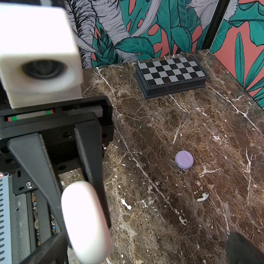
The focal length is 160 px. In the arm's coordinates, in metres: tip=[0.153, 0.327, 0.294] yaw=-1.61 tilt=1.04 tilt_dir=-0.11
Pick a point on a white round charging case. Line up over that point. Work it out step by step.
White round charging case: at (86, 222)
Going straight down, the gripper lands at: (126, 253)
Gap right in the picture ≈ -0.032 m
Gap up in the picture ≈ 0.008 m
Picture right, in the arm's axes = (cos(yaw), sin(yaw)) = (cos(-1.61), sin(-1.61)) = (-0.039, -0.999)
Picture up, in the arm's axes = (-sin(yaw), cos(yaw)) = (0.999, -0.039)
Move = gap right × picture right + gap up × picture up = -0.032 × (-0.039, -0.999) + 0.008 × (0.999, -0.039) = (0.009, 0.032) m
Target = tip + move = (0.153, 0.327) + (0.009, 0.032) = (0.162, 0.359) m
Length of the move = √(0.009² + 0.032²) = 0.033 m
Lined up before the move (within 0.02 m)? 0.033 ≥ 0.02, so no
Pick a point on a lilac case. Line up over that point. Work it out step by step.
Lilac case: at (184, 160)
Going straight down, the gripper lands at: (126, 253)
Gap right in the picture ≈ 0.139 m
Gap up in the picture ≈ 0.198 m
Picture right, in the arm's axes = (cos(yaw), sin(yaw)) = (cos(-1.61), sin(-1.61)) = (-0.039, -0.999)
Picture up, in the arm's axes = (-sin(yaw), cos(yaw)) = (0.999, -0.039)
Move = gap right × picture right + gap up × picture up = 0.139 × (-0.039, -0.999) + 0.198 × (0.999, -0.039) = (0.192, -0.147) m
Target = tip + move = (0.153, 0.327) + (0.192, -0.147) = (0.345, 0.180) m
Length of the move = √(0.192² + (-0.147)²) = 0.242 m
Lined up before the move (within 0.02 m)? 0.242 ≥ 0.02, so no
